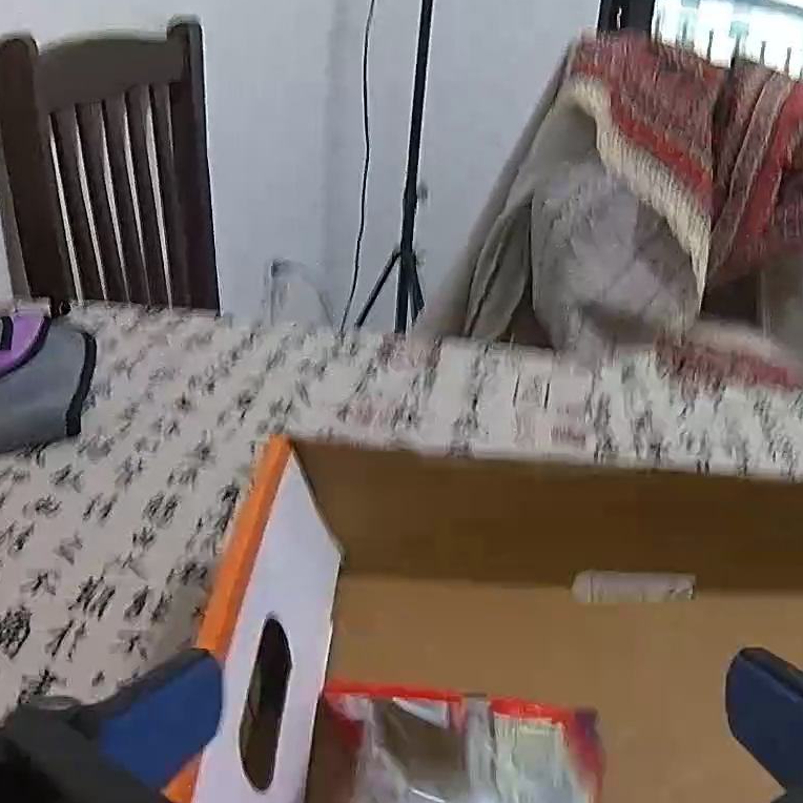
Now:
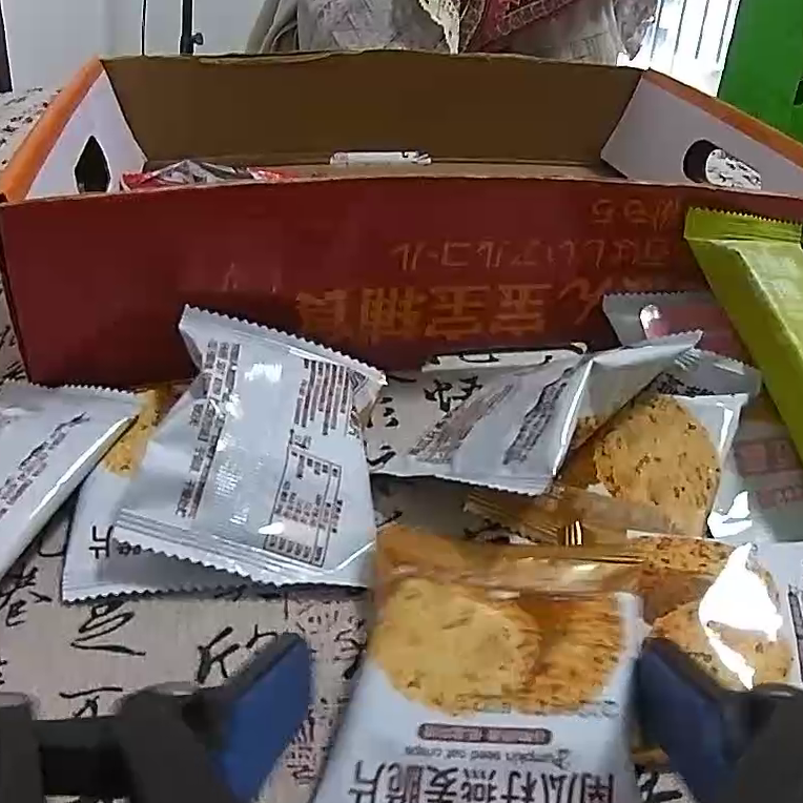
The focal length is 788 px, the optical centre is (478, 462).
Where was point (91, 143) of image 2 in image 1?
[271, 627]
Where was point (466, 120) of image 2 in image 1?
[741, 547]
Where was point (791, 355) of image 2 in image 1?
out of view
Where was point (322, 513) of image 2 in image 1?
out of view
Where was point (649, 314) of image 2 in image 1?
out of view
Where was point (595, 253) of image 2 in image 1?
out of view
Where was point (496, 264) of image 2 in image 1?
out of view
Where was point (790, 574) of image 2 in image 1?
out of view
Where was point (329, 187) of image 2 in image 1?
out of view
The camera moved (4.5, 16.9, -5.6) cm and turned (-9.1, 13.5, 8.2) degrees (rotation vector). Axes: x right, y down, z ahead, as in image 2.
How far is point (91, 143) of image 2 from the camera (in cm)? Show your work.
Same point in image 1: (271, 627)
Lens distortion: too large to triangulate
Depth by eye ~ 29.4 cm
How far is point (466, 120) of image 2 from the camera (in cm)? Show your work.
Same point in image 1: (741, 547)
Lens distortion: too large to triangulate
Depth by eye ~ 42.8 cm
